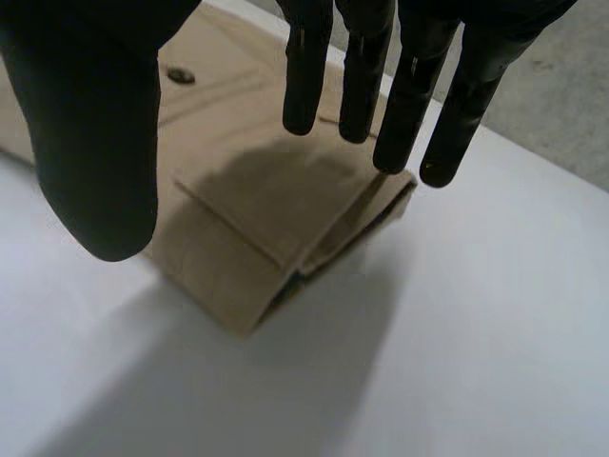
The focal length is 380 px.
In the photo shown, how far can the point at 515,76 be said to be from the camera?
21.72 inches

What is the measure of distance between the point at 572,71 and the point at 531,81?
4.9 centimetres

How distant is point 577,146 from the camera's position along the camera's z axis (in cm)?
55.6

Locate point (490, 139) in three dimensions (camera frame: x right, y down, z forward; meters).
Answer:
(0.280, -0.127, 0.550)

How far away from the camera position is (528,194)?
454 mm

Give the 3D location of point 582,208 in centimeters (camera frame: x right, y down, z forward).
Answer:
(36.3, -2.1, 47.8)

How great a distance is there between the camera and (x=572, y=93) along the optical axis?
0.53m

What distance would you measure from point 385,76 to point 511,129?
215 millimetres

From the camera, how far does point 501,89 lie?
1.855 ft

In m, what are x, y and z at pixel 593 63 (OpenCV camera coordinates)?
(0.399, -0.222, 0.508)

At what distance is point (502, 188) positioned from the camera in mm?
445

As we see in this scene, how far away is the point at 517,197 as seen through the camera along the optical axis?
44.0cm

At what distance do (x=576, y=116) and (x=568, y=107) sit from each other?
0.02m

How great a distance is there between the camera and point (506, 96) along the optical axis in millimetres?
567

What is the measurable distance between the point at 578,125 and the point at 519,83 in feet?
0.34

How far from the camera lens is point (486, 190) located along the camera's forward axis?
43.0 centimetres
